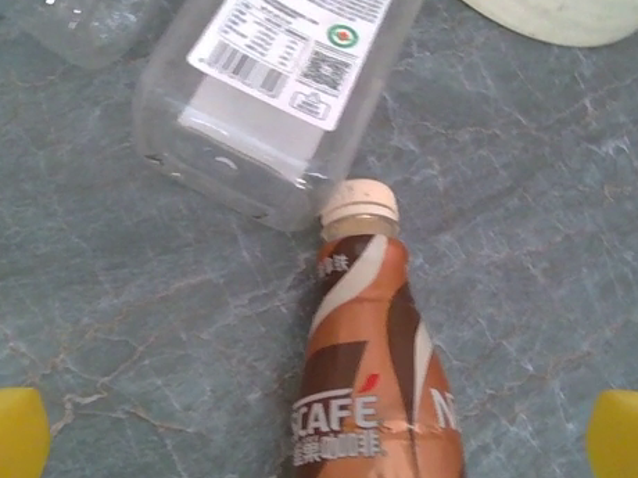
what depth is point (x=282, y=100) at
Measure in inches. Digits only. 8.0
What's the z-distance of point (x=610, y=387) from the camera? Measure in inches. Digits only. 10.8
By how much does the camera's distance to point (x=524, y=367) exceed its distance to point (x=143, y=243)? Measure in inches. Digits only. 1.4
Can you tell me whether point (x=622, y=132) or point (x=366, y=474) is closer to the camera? point (x=366, y=474)
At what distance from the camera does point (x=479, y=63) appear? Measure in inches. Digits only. 12.2
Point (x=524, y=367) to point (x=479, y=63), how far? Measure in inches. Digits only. 6.7
